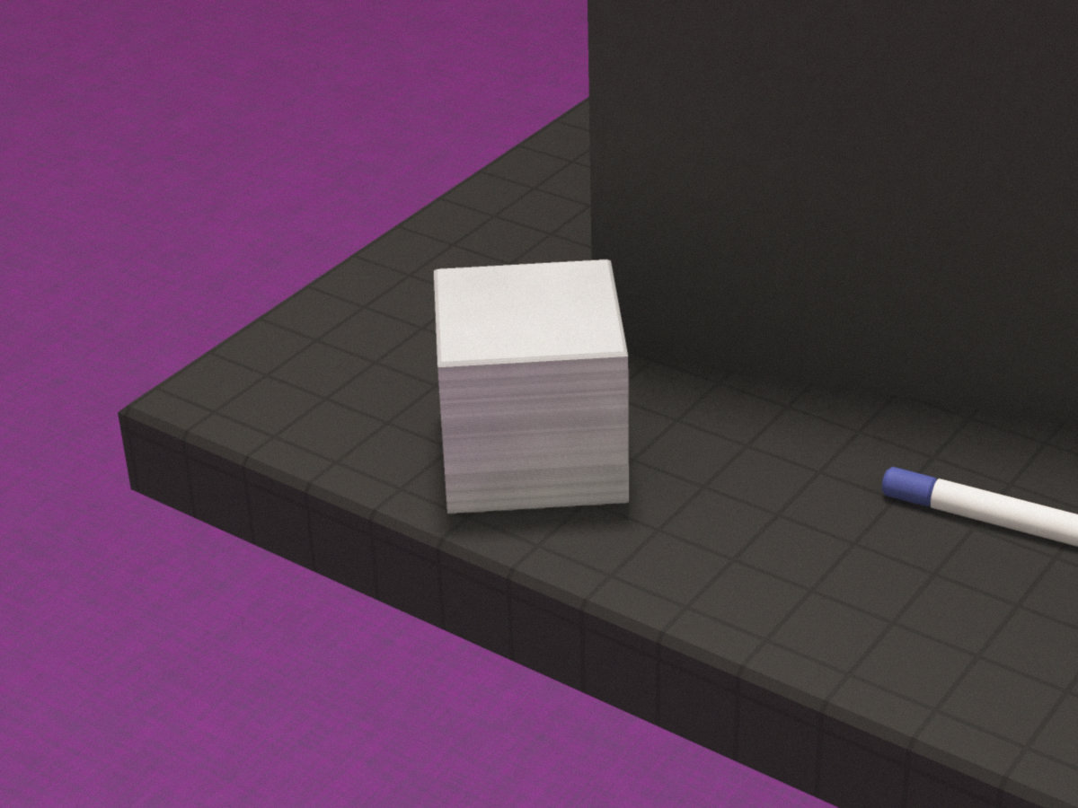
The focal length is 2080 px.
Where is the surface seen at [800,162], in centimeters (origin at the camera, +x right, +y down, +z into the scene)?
(6.7, -6.1, 52.8)

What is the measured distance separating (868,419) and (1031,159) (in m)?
0.083

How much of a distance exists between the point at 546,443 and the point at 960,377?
0.117 m

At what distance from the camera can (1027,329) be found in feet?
1.750

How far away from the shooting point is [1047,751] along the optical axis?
0.444 metres

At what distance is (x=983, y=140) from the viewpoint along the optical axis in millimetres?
509

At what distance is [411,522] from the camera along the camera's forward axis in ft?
1.696

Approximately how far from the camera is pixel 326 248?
6.884ft

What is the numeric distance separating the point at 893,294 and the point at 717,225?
0.161 ft

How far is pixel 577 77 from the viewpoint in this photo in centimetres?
241.1

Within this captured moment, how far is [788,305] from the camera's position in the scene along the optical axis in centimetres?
55.3

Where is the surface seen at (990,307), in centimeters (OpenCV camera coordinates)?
(11.6, -2.5, 53.3)

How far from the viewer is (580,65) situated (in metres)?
2.437

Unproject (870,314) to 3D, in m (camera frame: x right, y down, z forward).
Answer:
(0.087, -0.023, 0.546)

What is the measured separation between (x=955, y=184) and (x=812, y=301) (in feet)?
0.172

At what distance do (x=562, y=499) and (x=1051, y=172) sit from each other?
14.4 centimetres

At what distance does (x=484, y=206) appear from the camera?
65.1cm

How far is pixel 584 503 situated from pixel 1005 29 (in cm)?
15.3
